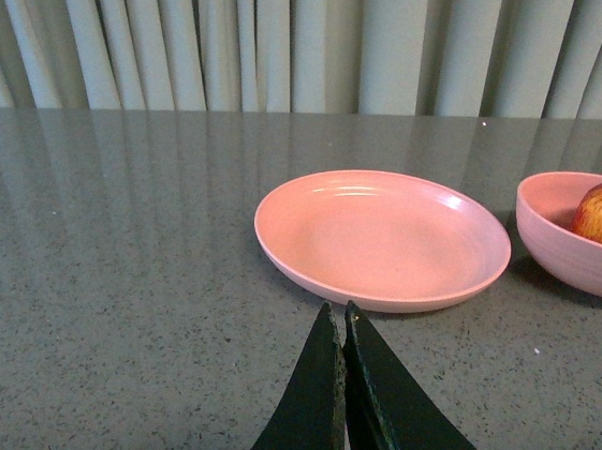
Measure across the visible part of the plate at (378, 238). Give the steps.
Physical span ~ 17.7 cm
Edge pixels: (253, 220), (507, 262)
Apparent span = sqrt((507 - 253)**2 + (262 - 220)**2) = 257 px
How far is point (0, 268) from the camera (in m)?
0.313
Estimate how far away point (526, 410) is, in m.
0.216
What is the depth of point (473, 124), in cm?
67.7
